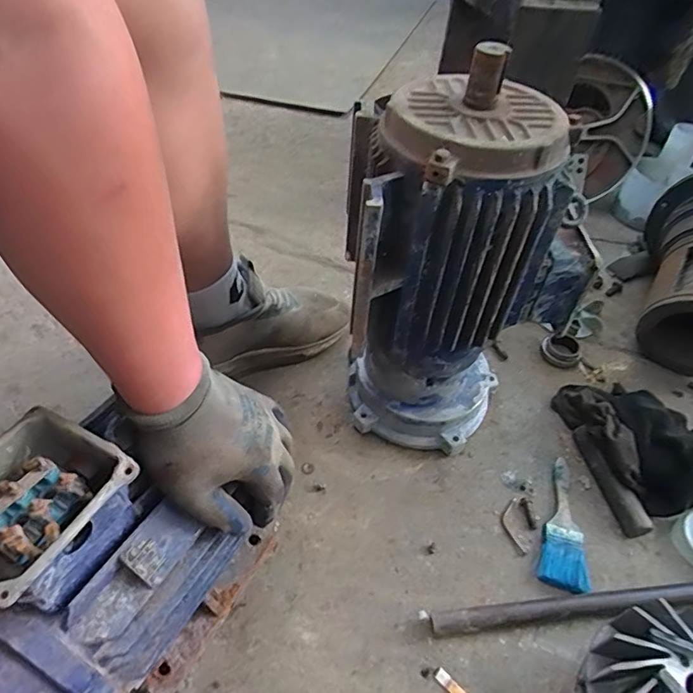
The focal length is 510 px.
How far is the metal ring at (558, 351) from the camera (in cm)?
75.3
